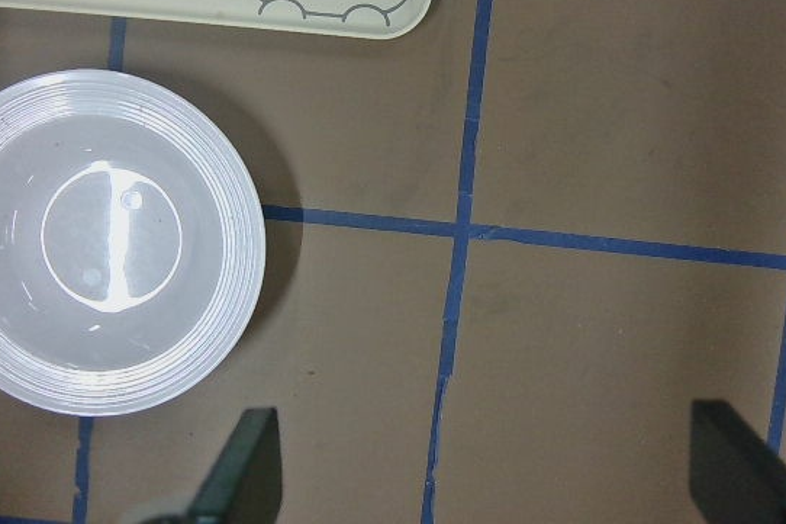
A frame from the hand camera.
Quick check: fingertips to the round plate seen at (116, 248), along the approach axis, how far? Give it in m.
0.296 m

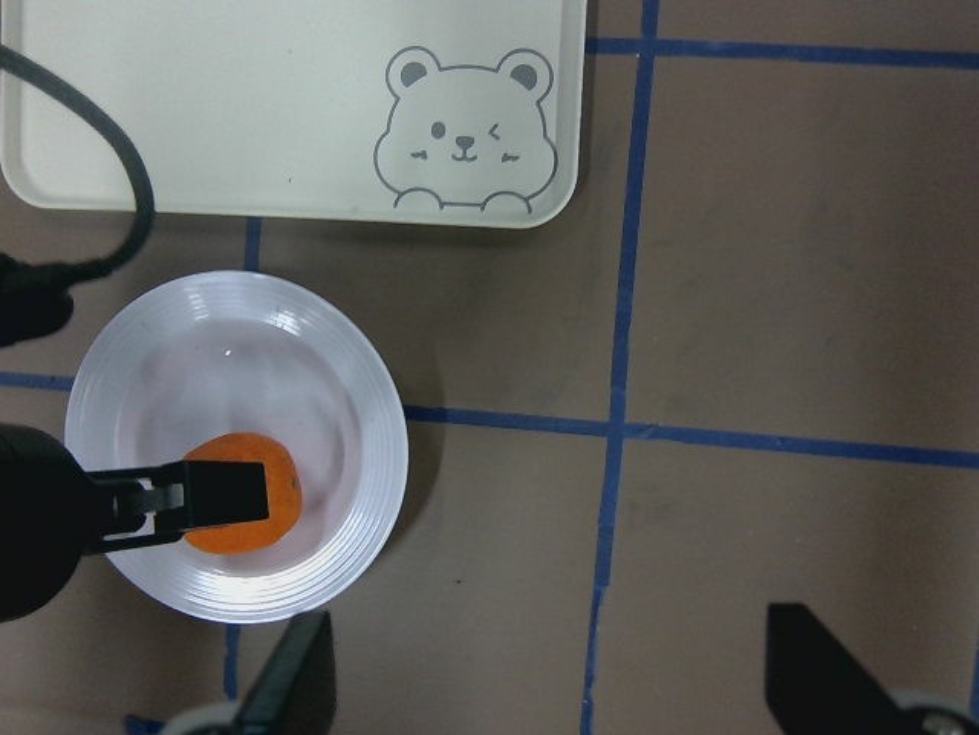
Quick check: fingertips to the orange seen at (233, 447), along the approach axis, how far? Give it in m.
0.263 m

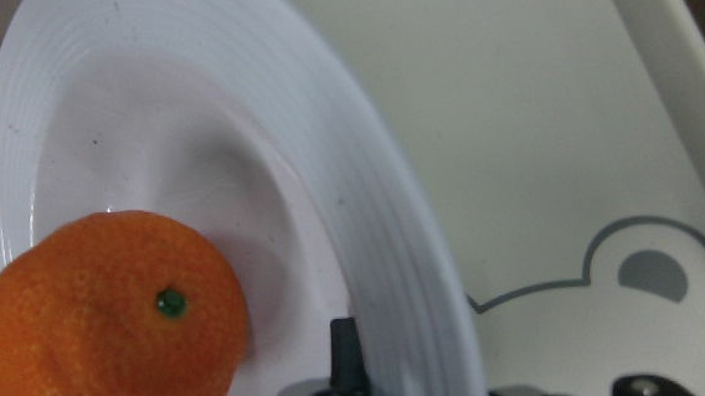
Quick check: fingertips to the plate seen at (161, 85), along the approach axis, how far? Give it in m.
0.014 m

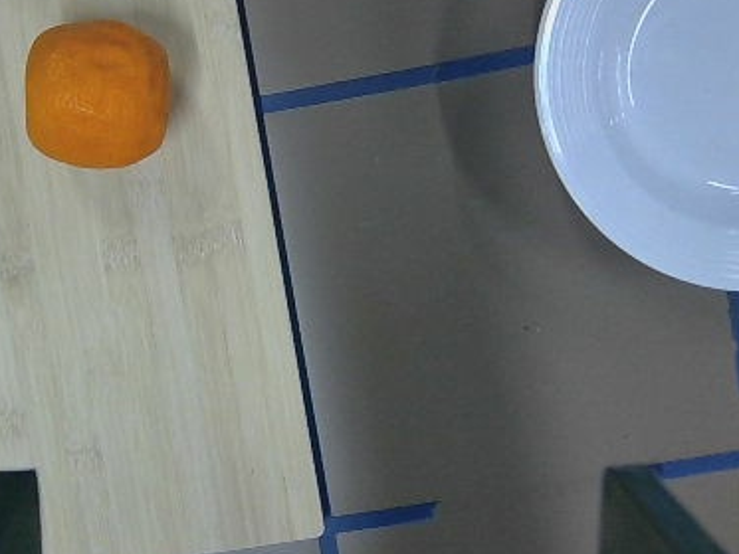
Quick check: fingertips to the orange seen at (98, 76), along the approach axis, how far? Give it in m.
0.266 m

